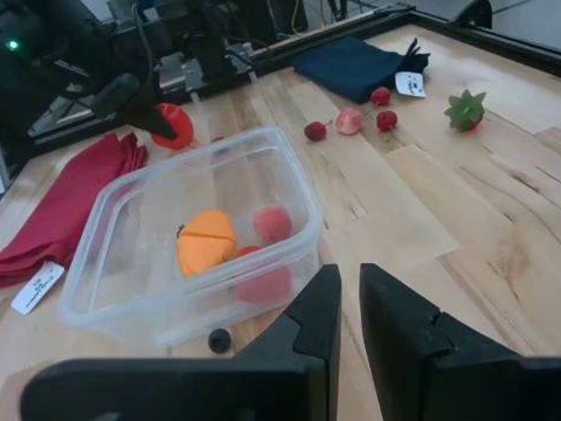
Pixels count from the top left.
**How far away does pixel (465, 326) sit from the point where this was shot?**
The image puts pixel (465, 326) at a depth of 6.5 centimeters.

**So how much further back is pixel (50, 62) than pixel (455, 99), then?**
Pixel (50, 62) is farther from the camera than pixel (455, 99) by 7.5 centimeters.

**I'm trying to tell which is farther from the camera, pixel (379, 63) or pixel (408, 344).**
Of pixel (379, 63) and pixel (408, 344), the more remote from the camera is pixel (379, 63).

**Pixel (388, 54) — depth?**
As far as I can tell, pixel (388, 54) is 54.3 centimeters from the camera.

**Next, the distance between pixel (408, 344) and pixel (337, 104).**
Between pixel (408, 344) and pixel (337, 104), the distance is 47.3 centimeters.

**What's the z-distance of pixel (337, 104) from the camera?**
The distance between the camera and pixel (337, 104) comes out to 50.7 centimeters.

